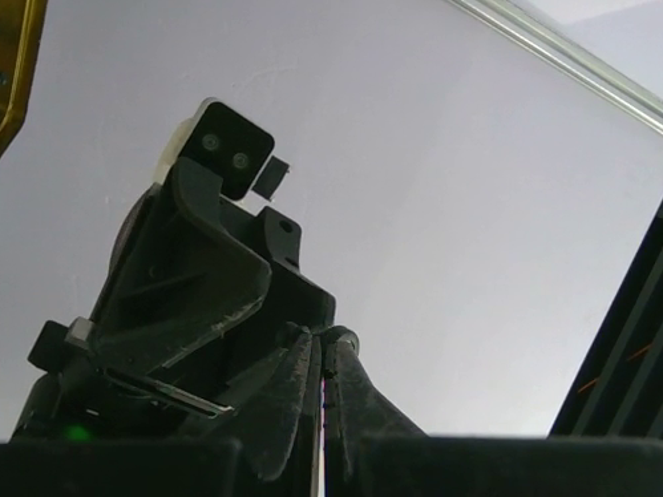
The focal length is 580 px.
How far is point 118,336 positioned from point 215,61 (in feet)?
1.801

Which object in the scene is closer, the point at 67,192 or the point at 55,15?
the point at 55,15

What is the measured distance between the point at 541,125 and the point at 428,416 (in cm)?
46.9

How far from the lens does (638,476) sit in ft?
0.106

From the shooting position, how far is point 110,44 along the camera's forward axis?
2.124ft

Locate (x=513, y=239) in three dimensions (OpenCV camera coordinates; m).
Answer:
(0.273, -0.012, 0.864)

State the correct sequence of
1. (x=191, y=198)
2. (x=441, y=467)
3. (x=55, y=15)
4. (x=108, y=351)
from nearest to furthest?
1. (x=441, y=467)
2. (x=108, y=351)
3. (x=191, y=198)
4. (x=55, y=15)

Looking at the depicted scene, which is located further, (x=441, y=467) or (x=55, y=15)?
(x=55, y=15)

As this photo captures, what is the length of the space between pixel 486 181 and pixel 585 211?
0.186 metres

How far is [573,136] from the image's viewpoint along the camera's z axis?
0.856 metres

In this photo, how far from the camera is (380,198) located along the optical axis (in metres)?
0.785

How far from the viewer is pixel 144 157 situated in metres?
0.684

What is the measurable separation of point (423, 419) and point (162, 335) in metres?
0.765

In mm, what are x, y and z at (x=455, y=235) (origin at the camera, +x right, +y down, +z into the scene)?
(178, -17, 832)

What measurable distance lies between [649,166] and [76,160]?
2.731ft

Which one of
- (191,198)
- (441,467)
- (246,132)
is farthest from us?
(246,132)

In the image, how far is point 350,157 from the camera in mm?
759

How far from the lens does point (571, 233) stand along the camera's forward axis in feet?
2.931

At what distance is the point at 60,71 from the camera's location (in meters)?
0.638

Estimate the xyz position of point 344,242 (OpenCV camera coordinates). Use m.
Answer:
(0.018, -0.007, 0.783)

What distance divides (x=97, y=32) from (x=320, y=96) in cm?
26.5

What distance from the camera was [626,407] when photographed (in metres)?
2.099

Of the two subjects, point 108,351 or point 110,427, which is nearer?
point 108,351
